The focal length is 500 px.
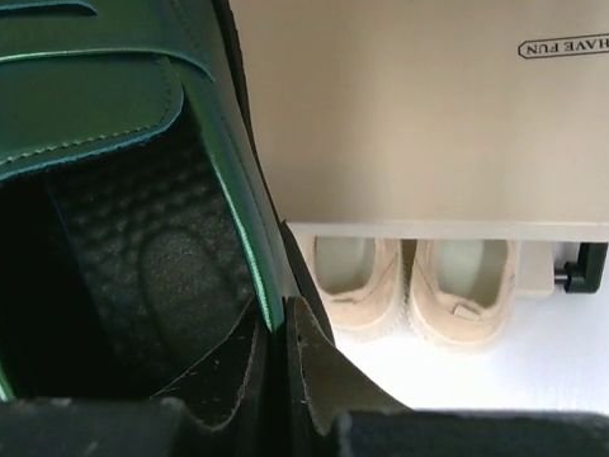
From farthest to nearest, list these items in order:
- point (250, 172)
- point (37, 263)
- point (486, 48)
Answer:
point (486, 48)
point (37, 263)
point (250, 172)

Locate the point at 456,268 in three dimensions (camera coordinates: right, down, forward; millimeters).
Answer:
(101, 27, 333)

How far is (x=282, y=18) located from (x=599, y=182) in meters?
0.18

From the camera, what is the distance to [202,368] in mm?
88

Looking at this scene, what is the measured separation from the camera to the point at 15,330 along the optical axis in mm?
135

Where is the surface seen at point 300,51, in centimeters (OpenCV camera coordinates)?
(-0.2, -9.3, 26.4)

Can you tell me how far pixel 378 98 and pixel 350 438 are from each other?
0.755 feet

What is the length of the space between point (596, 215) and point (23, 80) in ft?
0.69

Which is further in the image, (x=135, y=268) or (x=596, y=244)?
(x=596, y=244)

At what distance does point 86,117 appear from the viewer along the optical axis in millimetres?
105

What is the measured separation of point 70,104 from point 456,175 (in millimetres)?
169

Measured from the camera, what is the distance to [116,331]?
0.17 metres

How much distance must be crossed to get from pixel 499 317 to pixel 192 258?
235 millimetres

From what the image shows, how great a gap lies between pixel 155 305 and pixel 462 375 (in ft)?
1.05

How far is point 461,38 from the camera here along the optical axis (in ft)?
0.81

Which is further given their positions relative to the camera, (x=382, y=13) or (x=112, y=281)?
(x=382, y=13)

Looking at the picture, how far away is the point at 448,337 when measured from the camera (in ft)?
1.16

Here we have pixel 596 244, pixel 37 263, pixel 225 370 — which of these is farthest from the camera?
pixel 596 244

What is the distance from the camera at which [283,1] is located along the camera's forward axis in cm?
27.5

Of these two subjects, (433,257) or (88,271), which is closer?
(88,271)

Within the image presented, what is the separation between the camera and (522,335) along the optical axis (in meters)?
0.41

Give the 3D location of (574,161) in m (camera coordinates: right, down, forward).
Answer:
(0.116, -0.029, 0.215)

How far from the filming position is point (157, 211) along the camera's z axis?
0.583ft
